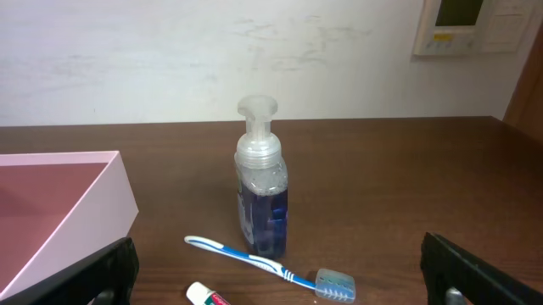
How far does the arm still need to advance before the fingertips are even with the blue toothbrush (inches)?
4.1
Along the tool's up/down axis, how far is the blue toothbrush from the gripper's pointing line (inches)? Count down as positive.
5.7
